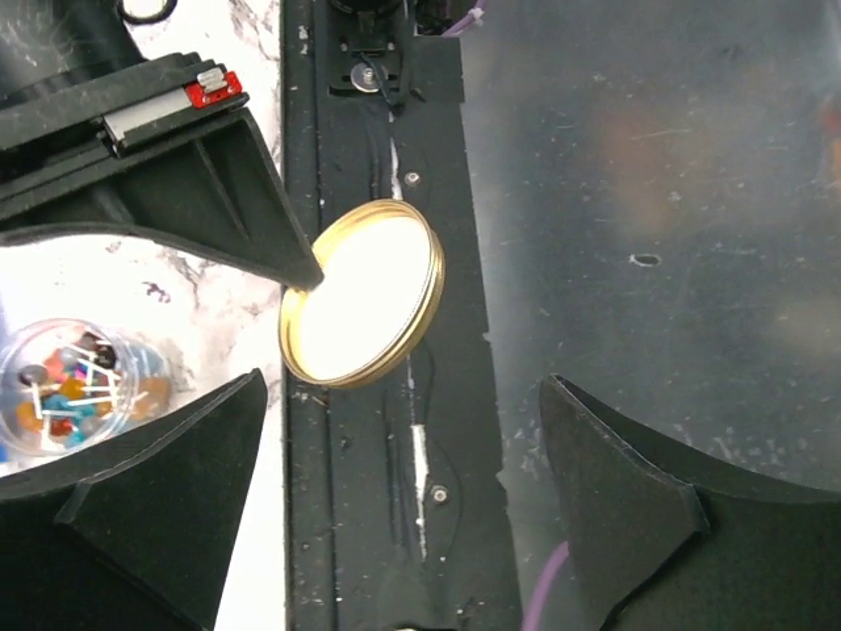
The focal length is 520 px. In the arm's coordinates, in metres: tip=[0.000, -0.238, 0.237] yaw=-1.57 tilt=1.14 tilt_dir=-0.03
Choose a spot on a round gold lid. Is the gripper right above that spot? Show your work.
Round gold lid: pixel (348, 329)
Where the gripper would land: (394, 432)
Gap right in the picture ≈ -0.021 m
Gap up in the picture ≈ 0.033 m
Picture right, in the arm's axes = (cos(yaw), sin(yaw)) = (cos(-1.57), sin(-1.57)) = (0.001, -1.000)
Picture up, in the arm's axes = (-sin(yaw), cos(yaw)) = (1.000, 0.001)
Move = gap right · picture right + gap up · picture up = -0.021 · (0.001, -1.000) + 0.033 · (1.000, 0.001) = (0.033, 0.021) m
New position = tip + move = (0.000, -0.238) + (0.033, 0.021) = (0.033, -0.217) m
Length of the move = √(0.033² + 0.021²) = 0.039 m
Lined up (within 0.02 m)? 0.039 ≥ 0.02, so no
